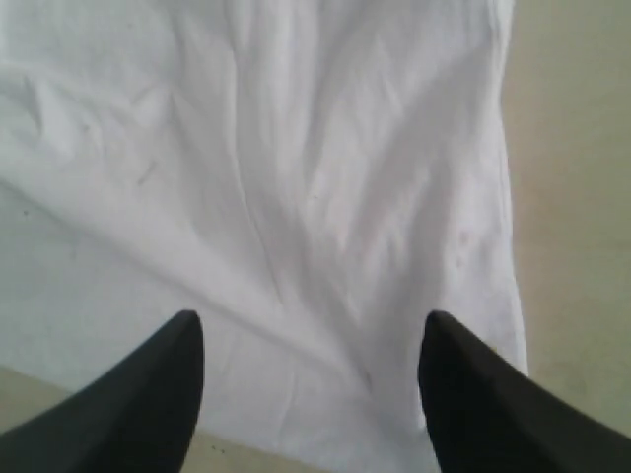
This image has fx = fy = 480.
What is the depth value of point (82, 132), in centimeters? 29.5
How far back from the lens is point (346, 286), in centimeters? 23.4
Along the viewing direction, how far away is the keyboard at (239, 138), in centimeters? not in this picture
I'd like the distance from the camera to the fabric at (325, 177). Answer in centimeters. 22.2
